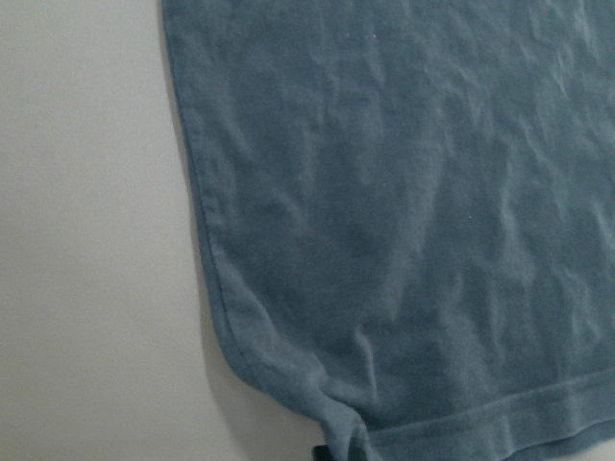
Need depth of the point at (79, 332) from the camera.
15.3 cm from the camera.
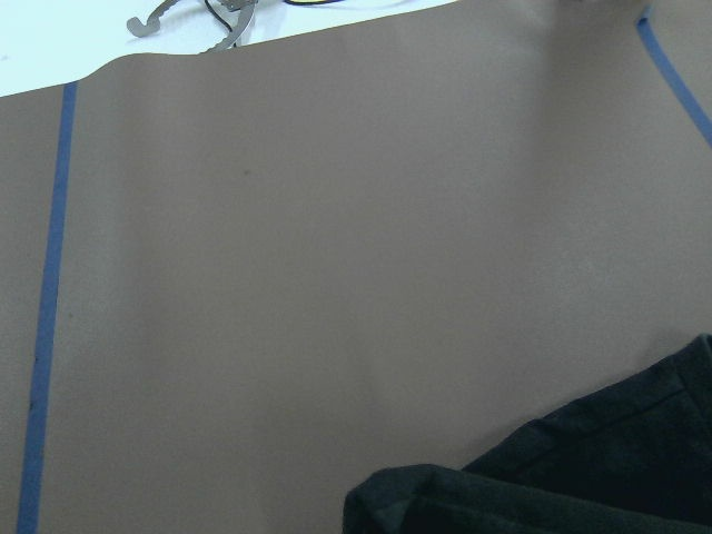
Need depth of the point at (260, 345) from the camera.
27.0 cm from the camera.
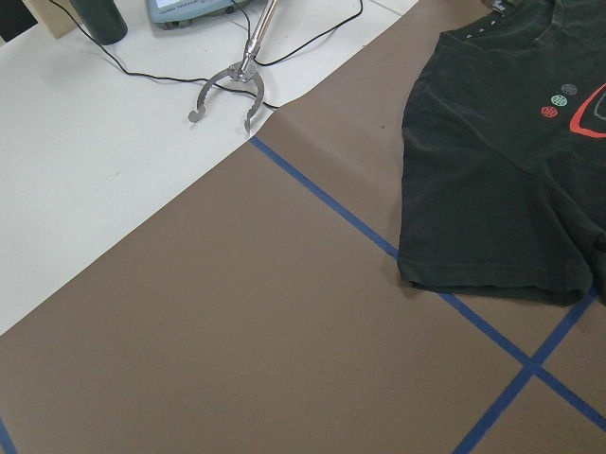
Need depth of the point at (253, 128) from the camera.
70.9 cm from the camera.
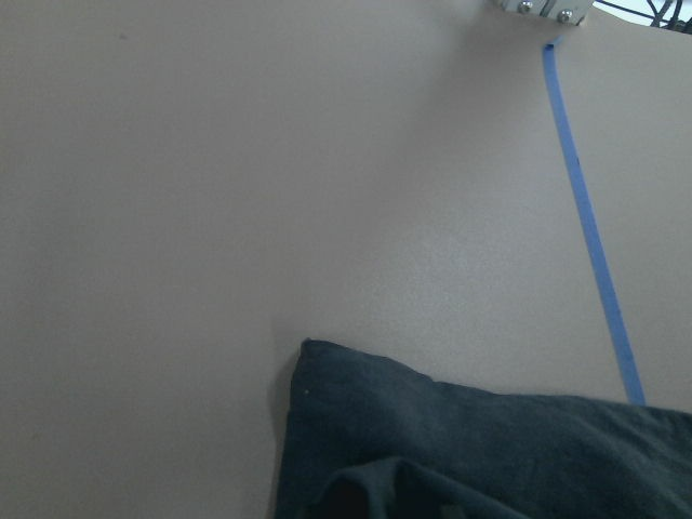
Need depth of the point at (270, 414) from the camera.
21.0 cm from the camera.
